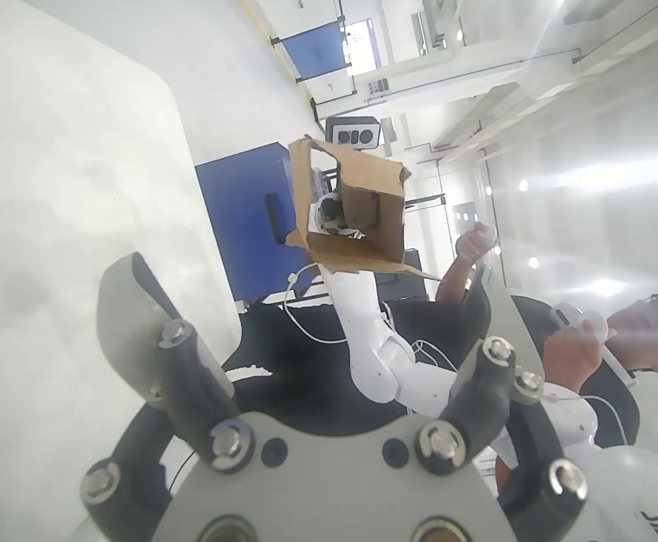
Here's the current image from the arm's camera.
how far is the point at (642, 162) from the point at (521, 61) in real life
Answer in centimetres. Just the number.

254.0

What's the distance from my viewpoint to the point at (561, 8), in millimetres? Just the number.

3520

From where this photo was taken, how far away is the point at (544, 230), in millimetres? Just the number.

5603

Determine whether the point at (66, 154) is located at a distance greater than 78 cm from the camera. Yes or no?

No.

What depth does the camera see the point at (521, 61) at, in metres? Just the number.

4.403

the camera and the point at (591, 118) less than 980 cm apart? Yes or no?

Yes.

